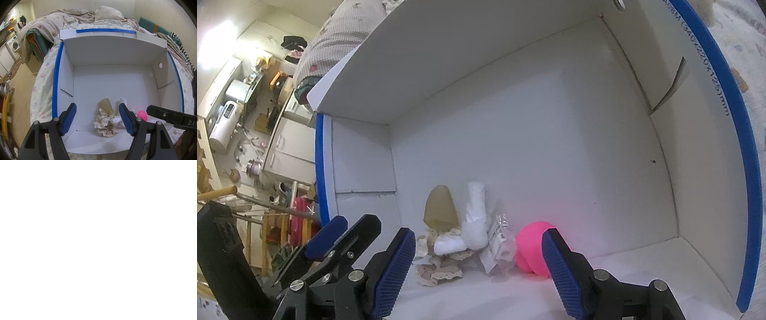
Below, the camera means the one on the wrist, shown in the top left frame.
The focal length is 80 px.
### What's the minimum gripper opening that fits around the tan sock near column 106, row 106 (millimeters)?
Around 28 millimeters.

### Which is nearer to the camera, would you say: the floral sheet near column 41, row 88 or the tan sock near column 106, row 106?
The tan sock.

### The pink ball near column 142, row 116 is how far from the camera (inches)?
Around 6.7 inches.

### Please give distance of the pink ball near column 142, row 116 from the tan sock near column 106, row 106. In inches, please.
Around 4.3 inches.

